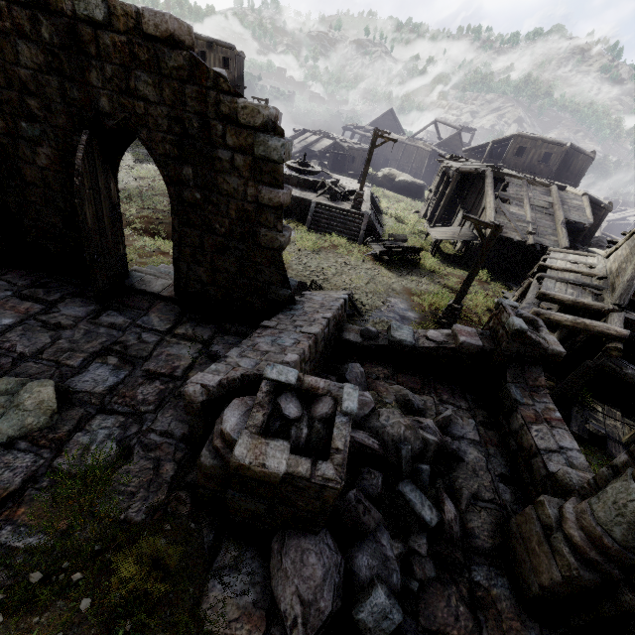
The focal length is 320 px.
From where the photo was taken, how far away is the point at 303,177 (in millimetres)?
23875

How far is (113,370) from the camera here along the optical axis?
21.1ft

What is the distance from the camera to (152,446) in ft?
17.5

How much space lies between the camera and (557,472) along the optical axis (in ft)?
17.9

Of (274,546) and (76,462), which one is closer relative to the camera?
(274,546)

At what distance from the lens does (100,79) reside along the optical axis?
621 cm

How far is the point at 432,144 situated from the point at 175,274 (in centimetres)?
4842

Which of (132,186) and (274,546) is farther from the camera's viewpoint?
(132,186)

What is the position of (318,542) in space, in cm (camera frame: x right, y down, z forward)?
(2, 303, 428)

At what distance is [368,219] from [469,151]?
25.4 metres

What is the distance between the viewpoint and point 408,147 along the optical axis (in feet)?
151

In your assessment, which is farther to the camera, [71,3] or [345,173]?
[345,173]

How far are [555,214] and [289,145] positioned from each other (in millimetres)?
22928

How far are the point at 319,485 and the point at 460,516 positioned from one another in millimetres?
3423

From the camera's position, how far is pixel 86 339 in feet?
22.8

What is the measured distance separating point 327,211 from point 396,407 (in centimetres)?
1722

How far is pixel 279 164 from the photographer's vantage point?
6535 mm

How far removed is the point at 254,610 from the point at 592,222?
2867 centimetres

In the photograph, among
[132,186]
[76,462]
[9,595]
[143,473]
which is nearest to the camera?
[9,595]

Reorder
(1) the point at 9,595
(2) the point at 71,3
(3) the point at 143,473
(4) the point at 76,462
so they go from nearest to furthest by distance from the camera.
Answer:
(1) the point at 9,595
(4) the point at 76,462
(3) the point at 143,473
(2) the point at 71,3

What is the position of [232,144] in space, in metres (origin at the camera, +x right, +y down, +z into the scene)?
(-1.73, -3.53, 6.47)

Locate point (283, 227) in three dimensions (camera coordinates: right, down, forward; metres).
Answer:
(-0.83, -2.18, 7.70)

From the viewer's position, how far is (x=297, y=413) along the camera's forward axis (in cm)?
424
